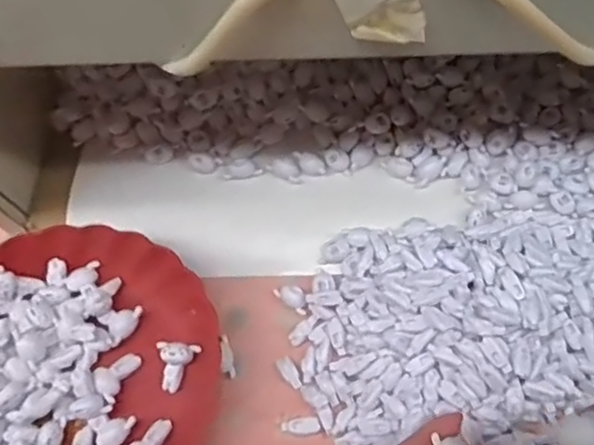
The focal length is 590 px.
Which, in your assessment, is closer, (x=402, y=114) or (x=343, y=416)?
(x=343, y=416)

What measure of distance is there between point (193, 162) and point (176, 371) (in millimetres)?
179

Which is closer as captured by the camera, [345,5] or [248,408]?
[345,5]

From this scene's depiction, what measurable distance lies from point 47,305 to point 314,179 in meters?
0.236

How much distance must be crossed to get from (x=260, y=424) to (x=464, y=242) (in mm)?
215

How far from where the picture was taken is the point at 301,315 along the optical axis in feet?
1.612

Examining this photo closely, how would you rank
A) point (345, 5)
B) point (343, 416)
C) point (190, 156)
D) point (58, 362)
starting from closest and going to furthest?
point (345, 5) → point (343, 416) → point (58, 362) → point (190, 156)

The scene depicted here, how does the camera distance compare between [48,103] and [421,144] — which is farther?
[48,103]

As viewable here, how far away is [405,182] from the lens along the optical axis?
0.516m

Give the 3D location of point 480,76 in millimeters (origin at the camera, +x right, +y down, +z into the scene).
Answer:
(168, -133, 519)

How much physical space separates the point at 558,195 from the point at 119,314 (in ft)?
1.234

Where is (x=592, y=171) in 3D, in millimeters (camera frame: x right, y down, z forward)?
(257, -45, 479)

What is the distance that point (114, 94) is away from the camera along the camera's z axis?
0.583 metres

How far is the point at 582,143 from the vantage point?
1.630ft

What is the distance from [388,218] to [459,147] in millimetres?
90

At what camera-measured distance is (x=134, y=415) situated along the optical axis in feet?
1.559

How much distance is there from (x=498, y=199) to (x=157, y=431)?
0.325 m

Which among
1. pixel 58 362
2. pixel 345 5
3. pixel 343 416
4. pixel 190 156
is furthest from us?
pixel 190 156

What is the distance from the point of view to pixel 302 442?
0.450m

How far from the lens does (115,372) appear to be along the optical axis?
0.485 metres

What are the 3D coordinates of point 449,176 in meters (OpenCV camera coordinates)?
(0.135, -0.041, 0.505)

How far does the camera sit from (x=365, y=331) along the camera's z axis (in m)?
0.452

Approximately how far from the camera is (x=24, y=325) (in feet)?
1.631
